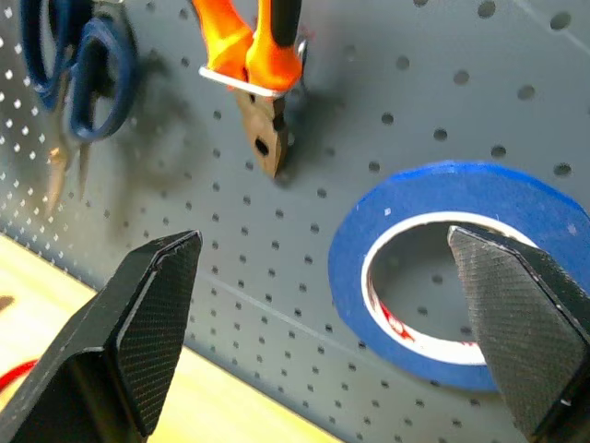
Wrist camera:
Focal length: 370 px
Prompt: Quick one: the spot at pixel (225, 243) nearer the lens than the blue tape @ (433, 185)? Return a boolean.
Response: False

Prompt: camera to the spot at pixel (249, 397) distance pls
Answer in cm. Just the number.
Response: 32

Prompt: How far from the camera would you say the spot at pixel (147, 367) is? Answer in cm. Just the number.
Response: 7

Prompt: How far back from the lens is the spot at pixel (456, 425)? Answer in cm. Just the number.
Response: 24

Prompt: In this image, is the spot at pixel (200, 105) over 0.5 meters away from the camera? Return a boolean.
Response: False

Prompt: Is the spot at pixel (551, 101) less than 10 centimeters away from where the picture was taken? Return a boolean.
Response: False

